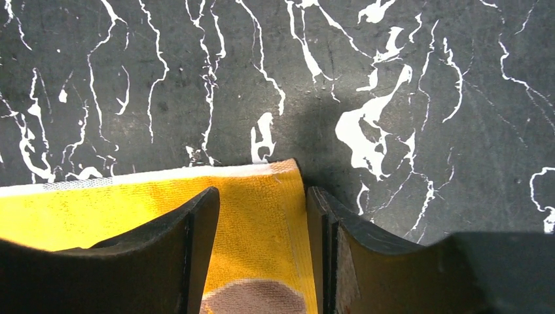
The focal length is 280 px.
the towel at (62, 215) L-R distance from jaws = Left: 12 centimeters
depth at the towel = 17 centimeters
